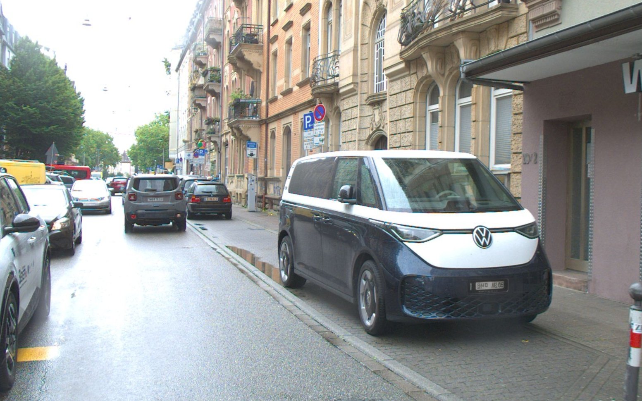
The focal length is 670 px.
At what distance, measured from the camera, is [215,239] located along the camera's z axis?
17.4m

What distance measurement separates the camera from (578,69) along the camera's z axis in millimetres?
9393

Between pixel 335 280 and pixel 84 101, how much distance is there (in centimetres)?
7066

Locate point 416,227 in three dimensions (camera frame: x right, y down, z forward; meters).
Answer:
(0.93, 0.26, 6.52)

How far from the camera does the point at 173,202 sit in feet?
63.2

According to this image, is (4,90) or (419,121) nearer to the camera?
(419,121)

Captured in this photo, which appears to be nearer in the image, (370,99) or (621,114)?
(621,114)

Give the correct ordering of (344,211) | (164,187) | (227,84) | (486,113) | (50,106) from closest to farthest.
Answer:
(344,211) < (486,113) < (164,187) < (227,84) < (50,106)

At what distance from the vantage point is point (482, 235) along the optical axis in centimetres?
657

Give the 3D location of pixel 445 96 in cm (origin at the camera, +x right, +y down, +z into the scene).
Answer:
(259, -205, 1381)

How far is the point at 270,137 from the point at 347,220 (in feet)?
78.3

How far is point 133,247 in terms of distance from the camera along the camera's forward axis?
51.1 feet

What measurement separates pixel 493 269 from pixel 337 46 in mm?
15881

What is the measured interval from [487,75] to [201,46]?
53353 mm

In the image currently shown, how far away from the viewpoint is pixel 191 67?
70.2 metres

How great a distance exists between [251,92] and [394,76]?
18191mm

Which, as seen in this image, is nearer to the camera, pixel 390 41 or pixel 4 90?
pixel 390 41

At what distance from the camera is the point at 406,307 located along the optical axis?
6.35 metres

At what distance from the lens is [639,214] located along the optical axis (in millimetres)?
8300

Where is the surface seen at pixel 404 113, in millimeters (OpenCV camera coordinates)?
(1985, -1975, 15776)

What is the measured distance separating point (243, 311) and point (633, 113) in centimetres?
540

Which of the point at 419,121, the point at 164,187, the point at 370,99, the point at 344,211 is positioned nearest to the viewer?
the point at 344,211

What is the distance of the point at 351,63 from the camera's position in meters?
19.0
